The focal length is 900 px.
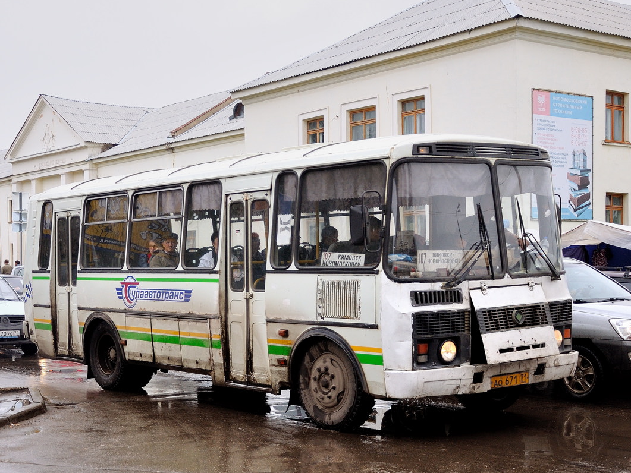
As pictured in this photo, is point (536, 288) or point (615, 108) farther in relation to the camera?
point (615, 108)

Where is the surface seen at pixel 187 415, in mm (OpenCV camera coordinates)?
(-1424, 1997, 10022)

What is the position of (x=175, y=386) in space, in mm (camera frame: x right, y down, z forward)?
(-1978, 2125, 12738)

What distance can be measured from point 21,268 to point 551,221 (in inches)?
884

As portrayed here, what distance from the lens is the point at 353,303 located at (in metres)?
8.41

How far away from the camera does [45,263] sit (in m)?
13.4

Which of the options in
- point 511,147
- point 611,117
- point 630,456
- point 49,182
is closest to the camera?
point 630,456

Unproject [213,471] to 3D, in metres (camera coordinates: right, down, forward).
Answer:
(-0.81, 1.86, 7.13)

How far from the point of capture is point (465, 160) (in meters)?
8.54

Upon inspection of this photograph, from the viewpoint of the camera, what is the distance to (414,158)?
8.24m

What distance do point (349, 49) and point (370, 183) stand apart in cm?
2297

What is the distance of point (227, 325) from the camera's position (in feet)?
33.1

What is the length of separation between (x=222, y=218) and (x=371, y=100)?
62.2ft

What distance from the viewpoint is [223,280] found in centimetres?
1017

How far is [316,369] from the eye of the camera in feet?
29.2

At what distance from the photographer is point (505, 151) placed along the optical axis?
29.1ft

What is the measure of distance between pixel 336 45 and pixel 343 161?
970 inches

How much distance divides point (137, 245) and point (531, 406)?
5284 mm

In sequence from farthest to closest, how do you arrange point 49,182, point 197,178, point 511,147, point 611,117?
1. point 49,182
2. point 611,117
3. point 197,178
4. point 511,147

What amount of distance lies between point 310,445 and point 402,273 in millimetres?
1767

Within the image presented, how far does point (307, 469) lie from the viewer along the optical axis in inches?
283

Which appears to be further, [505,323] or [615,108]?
[615,108]
